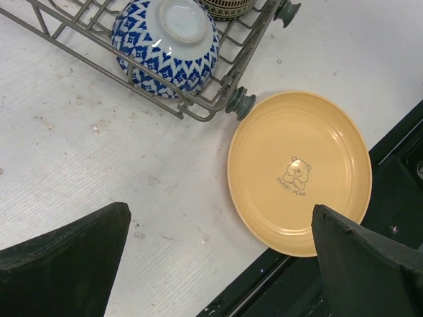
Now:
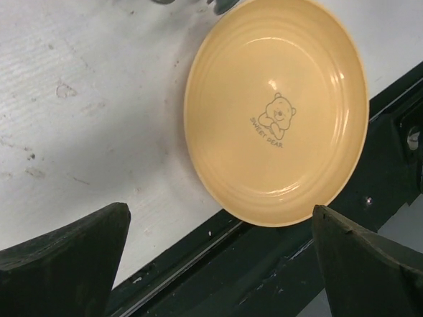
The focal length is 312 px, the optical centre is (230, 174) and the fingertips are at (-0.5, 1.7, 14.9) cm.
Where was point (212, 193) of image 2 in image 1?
[257, 235]
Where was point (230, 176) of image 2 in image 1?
[269, 222]
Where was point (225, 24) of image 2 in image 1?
[246, 120]
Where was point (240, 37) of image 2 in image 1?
[259, 125]
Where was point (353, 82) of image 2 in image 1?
[351, 137]
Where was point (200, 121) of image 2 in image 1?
[240, 186]
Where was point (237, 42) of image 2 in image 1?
[257, 128]
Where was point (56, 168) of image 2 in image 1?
[152, 231]
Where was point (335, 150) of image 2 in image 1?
[350, 191]
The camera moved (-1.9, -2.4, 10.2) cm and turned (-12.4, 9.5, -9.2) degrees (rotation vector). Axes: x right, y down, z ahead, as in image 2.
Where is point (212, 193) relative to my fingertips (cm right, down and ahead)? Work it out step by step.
Match in image 1: (257, 235)
Lens distortion: small
With the camera's turn undone = (257, 235) rotated by (12.4, -9.5, 9.2) degrees = (201, 166)
Shift in y = 166 - 193 = -27 px
Pixels from centre = 166 - 174 = -8 px
Depth = (focal length * move down - pixels from centre * move ahead) / shift = (312 * (-2.4) - (-8) * 10.2) / (-27) = (-748.8 - (-81.6)) / (-27) = -667.2 / (-27) = 24.7 cm
Right of the camera = (x - centre x) * depth / focal length = (212 - 230) * 24.7 / 312 = -1.4 cm
Down from the camera = (y - centre y) * depth / focal length = (193 - 174) * 24.7 / 312 = 1.5 cm
Offset = (right, down, depth) - fingertips = (-1.4, 1.5, 24.7) - (-0.5, 1.7, 14.9) = (-0.9, -0.2, 9.8) cm
Between the fingers? no
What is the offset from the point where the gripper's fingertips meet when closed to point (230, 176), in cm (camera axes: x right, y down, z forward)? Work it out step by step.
Match in image 1: (269, 222)
Lens distortion: small
With the camera's turn undone = (269, 222) rotated by (12.4, -9.5, 9.2) degrees = (214, 156)
Shift in y = 156 - 176 = -20 px
Pixels from centre = 156 - 174 = -18 px
Depth = (focal length * move down - pixels from centre * move ahead) / shift = (312 * (-2.4) - (-18) * 10.2) / (-20) = (-748.8 - (-183.6)) / (-20) = -565.2 / (-20) = 28.3 cm
Right of the camera = (x - centre x) * depth / focal length = (230 - 230) * 28.3 / 312 = 0.0 cm
Down from the camera = (y - centre y) * depth / focal length = (176 - 174) * 28.3 / 312 = 0.2 cm
Offset = (right, down, depth) - fingertips = (0.0, 0.2, 28.3) - (-0.5, 1.7, 14.9) = (0.5, -1.5, 13.4) cm
Between the fingers? no
